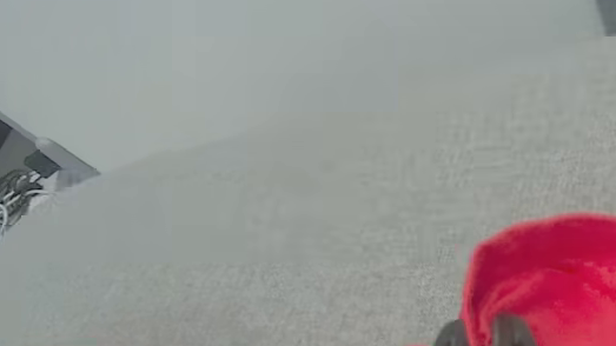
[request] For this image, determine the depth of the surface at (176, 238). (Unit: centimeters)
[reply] 37.3
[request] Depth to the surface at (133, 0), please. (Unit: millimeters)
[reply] 806
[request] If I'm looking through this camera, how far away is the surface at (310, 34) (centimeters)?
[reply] 73.9
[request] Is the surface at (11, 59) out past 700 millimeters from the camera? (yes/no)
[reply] Yes.
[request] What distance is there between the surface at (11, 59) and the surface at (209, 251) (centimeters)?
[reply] 77.3
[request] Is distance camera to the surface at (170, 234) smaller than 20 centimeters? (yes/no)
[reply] No.
